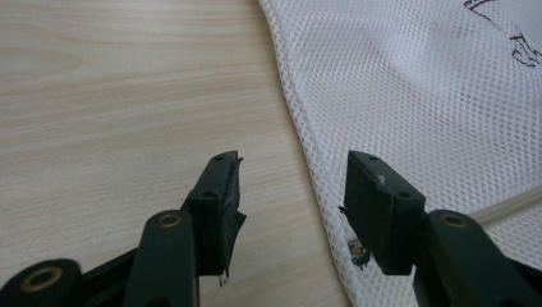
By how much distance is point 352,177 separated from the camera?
9.7 cm

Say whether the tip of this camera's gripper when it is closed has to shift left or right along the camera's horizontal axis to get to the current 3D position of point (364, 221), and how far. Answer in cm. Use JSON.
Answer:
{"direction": "right", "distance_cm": 2.0}

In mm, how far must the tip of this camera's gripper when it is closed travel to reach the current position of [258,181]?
39

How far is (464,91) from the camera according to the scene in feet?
0.649

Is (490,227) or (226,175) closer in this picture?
(226,175)

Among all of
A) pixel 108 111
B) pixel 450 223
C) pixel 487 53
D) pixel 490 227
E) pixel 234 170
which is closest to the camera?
pixel 450 223

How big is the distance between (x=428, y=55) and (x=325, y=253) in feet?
0.572

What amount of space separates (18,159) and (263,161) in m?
0.112

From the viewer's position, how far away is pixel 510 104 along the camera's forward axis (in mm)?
188

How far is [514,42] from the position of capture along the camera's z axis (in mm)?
203

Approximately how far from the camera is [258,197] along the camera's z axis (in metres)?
0.145

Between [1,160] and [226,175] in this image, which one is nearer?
[226,175]

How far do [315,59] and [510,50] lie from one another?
0.472 ft

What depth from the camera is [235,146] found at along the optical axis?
0.505ft

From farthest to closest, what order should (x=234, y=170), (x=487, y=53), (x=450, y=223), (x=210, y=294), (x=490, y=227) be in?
(x=487, y=53) > (x=490, y=227) > (x=210, y=294) > (x=234, y=170) > (x=450, y=223)

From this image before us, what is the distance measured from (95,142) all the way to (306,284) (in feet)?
0.401

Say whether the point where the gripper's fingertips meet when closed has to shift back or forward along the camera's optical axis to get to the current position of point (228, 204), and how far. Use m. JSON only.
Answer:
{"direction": "back", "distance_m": 0.032}

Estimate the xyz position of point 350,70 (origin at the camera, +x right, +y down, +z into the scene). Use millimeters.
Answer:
(57, -59, 198)

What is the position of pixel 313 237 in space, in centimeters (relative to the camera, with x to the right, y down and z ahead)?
(2.2, 4.3, 14.3)

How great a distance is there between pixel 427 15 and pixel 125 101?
9.18 inches

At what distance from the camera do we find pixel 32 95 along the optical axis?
0.442ft

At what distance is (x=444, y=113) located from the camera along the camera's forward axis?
7.69 inches

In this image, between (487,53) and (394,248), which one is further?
(487,53)

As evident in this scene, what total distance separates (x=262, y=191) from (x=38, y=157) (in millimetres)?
104

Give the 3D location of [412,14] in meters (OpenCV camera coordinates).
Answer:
(0.115, -0.113, 0.224)

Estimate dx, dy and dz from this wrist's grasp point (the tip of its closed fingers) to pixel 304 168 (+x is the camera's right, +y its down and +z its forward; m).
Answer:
(0.010, 0.001, 0.047)

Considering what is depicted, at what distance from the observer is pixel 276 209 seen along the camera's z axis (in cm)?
14.4
